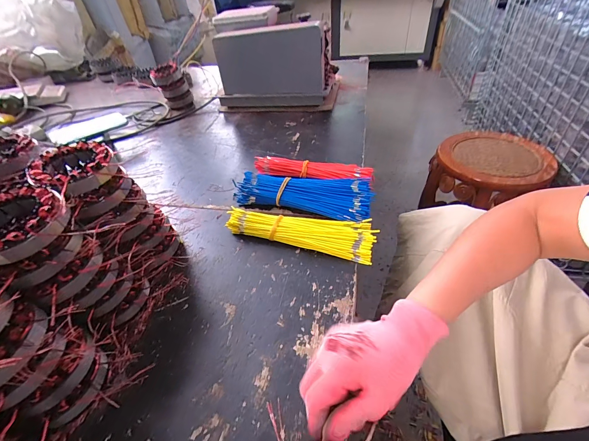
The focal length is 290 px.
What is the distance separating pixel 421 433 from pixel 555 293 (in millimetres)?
529

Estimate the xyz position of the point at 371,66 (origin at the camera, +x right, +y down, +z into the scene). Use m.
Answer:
(0.613, -1.235, 2.329)

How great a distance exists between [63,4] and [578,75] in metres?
1.931

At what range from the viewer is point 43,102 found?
1.045 metres

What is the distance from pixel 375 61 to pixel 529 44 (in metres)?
1.477

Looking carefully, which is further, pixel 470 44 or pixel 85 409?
pixel 470 44

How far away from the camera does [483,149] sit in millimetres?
931

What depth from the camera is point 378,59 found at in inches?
91.65

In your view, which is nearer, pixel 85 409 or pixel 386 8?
pixel 85 409

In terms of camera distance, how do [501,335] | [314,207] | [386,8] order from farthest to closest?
1. [386,8]
2. [314,207]
3. [501,335]

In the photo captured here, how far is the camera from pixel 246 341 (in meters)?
0.362

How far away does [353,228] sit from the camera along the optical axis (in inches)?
18.16

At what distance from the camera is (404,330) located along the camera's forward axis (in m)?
0.269

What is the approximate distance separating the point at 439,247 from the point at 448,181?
509mm

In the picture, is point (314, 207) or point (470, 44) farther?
point (470, 44)

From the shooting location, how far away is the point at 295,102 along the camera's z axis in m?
0.834

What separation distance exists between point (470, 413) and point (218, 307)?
0.364m

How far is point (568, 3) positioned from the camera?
35.10 inches

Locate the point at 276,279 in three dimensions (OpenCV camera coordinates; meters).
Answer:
(-0.026, 0.086, 0.424)

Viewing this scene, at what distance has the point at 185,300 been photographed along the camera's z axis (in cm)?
41.4

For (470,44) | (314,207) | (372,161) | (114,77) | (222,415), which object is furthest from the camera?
(470,44)

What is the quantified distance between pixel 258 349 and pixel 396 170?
1.346 meters

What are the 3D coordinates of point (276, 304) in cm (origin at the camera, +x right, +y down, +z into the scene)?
(-2.5, 11.3, 39.4)
